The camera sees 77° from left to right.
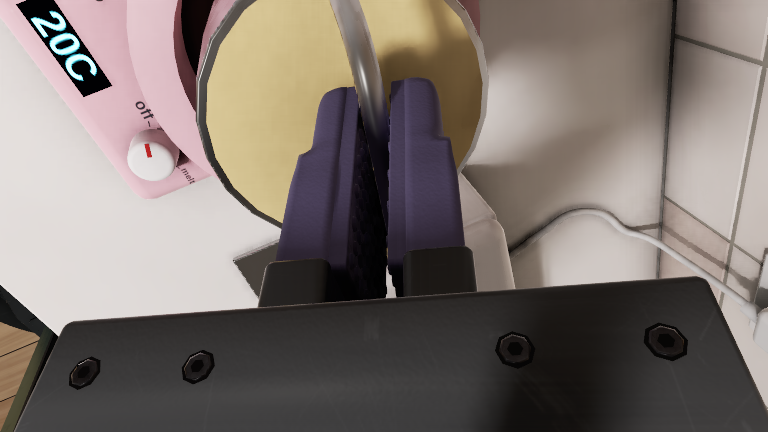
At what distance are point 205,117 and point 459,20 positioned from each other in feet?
0.258

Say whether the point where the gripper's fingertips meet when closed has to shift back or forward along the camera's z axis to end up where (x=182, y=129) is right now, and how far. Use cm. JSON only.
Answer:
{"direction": "forward", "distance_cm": 7.3}

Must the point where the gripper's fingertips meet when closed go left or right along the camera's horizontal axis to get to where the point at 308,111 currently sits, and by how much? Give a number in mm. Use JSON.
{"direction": "left", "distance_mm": 24}

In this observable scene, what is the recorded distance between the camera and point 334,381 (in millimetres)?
63

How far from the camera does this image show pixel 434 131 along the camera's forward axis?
0.330ft

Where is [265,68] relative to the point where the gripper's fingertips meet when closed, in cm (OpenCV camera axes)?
(-3.4, -2.1, 0.5)

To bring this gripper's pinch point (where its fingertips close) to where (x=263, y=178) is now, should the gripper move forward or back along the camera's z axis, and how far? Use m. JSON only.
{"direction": "forward", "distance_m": 0.023}

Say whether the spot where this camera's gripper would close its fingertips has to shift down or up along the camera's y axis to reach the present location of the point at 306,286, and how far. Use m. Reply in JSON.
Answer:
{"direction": "down", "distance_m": 0.032}

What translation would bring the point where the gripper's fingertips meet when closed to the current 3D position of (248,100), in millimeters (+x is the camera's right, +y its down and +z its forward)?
(-40, -13, 9)

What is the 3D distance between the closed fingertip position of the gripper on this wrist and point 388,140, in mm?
20

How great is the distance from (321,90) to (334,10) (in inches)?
1.66

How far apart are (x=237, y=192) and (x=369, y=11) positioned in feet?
0.222

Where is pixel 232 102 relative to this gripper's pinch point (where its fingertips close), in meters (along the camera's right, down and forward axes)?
(-0.044, -0.012, 0.008)

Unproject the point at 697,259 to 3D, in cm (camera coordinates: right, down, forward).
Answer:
(27.8, 3.9, 43.1)

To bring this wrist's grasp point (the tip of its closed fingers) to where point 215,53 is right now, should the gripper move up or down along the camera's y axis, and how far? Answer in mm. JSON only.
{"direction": "up", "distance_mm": 24}

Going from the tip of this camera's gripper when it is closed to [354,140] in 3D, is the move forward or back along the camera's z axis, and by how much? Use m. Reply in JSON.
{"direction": "back", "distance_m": 0.026}

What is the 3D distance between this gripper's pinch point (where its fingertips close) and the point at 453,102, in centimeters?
3.7

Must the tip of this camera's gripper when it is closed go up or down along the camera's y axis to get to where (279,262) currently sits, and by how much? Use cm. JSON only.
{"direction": "down", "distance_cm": 2.8}

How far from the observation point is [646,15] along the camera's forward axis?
0.340 m

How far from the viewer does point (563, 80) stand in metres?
0.351
